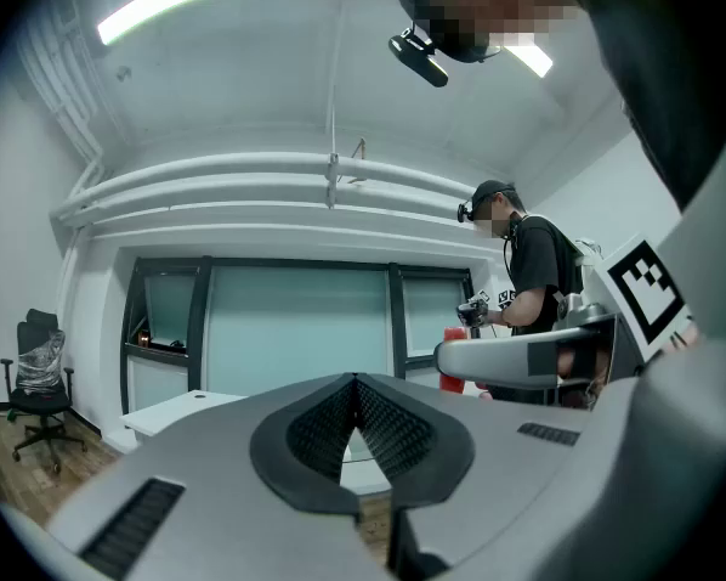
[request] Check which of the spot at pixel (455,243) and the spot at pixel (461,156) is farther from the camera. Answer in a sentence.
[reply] The spot at pixel (461,156) is further away.
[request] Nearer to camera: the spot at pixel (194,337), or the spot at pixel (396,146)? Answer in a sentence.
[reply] The nearer one is the spot at pixel (194,337).
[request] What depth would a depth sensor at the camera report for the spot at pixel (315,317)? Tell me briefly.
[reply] Looks like 1.46 metres.
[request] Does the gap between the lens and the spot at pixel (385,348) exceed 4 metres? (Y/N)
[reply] N
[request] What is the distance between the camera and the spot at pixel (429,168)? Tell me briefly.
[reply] 1.79 metres, roughly.
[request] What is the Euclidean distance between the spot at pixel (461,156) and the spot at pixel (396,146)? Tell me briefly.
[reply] ~0.92 metres
